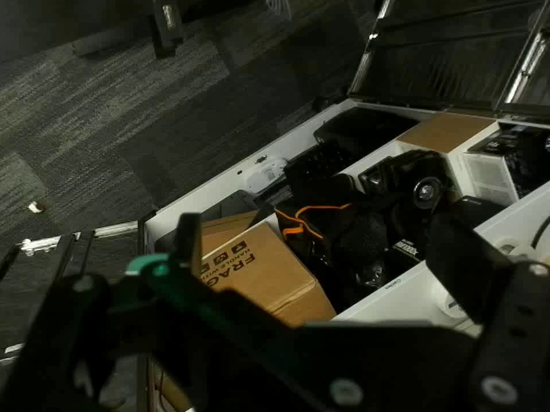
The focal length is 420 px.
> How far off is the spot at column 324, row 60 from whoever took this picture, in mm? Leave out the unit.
1476
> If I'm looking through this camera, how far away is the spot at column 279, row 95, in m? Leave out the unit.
1.462
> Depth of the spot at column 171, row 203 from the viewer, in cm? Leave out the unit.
136.8
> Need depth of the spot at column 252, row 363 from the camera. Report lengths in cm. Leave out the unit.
7.8
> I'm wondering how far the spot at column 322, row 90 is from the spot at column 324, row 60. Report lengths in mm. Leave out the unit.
98
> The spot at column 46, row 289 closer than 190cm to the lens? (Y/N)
Y
